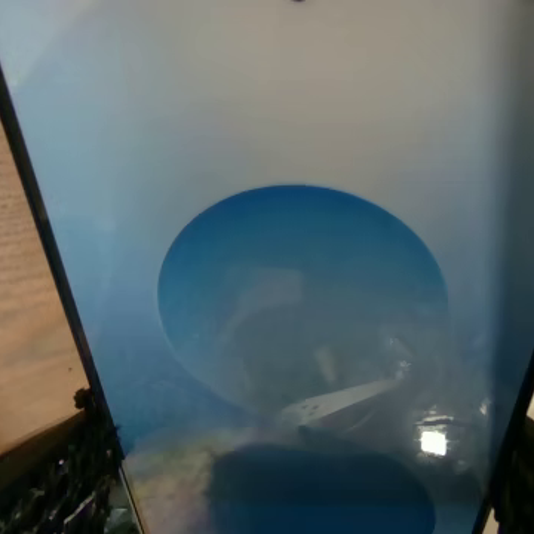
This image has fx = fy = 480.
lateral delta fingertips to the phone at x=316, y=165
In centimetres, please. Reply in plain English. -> I need to move sideways to line up with the phone at x=316, y=165, and the move is 0.2 cm right.
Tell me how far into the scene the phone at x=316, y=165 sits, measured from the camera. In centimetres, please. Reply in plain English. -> The camera is separated from the phone at x=316, y=165 by 6.3 cm.
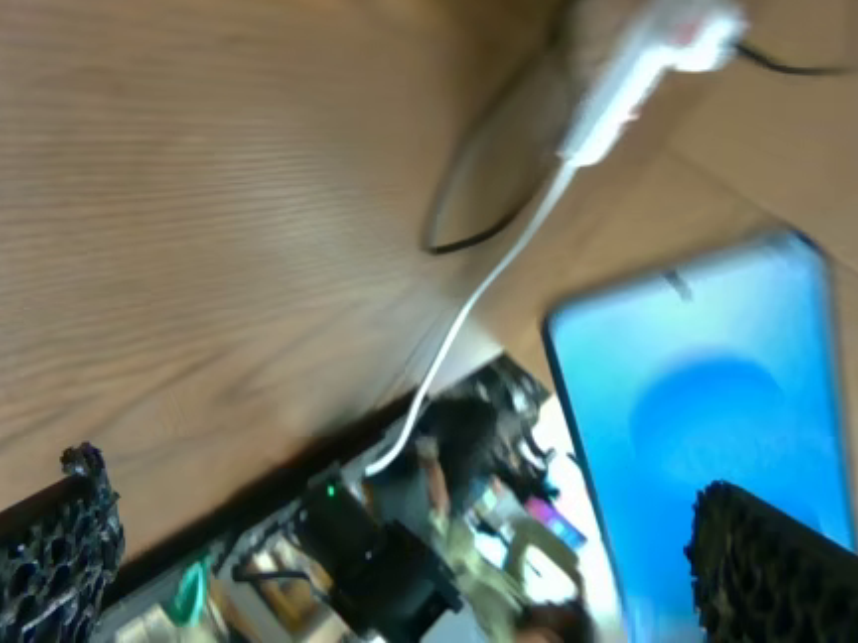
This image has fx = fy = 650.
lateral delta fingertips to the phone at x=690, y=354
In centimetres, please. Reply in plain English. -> I need to move sideways to line up with the phone at x=690, y=354, and the move is 7.7 cm right.
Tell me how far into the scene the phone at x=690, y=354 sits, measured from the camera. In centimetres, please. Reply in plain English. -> The camera is separated from the phone at x=690, y=354 by 17.5 cm.
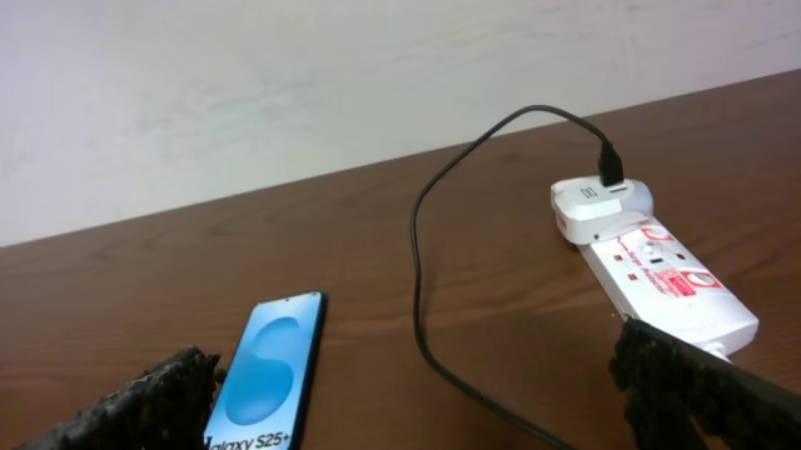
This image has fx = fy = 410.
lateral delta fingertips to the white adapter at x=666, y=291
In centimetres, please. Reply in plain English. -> I need to move sideways to line up with the white adapter at x=666, y=291, and the move is 17.4 cm right.
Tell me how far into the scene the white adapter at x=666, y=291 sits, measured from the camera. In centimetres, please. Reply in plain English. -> The camera is separated from the white adapter at x=666, y=291 by 26.1 cm.
